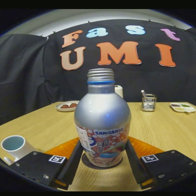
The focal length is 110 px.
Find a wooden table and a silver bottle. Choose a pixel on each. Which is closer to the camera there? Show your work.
Wooden table: pixel (176, 130), depth ≈ 26.2 cm
Silver bottle: pixel (102, 112), depth ≈ 8.6 cm
Compare the depths: 8.6 < 26.2
Closer to the camera: silver bottle
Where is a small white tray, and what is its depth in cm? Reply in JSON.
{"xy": [182, 107], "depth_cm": 45.0}
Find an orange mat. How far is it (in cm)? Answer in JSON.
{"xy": [146, 148], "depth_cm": 10.1}
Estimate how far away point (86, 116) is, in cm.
8.7
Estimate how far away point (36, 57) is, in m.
0.912
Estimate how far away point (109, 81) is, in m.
0.091
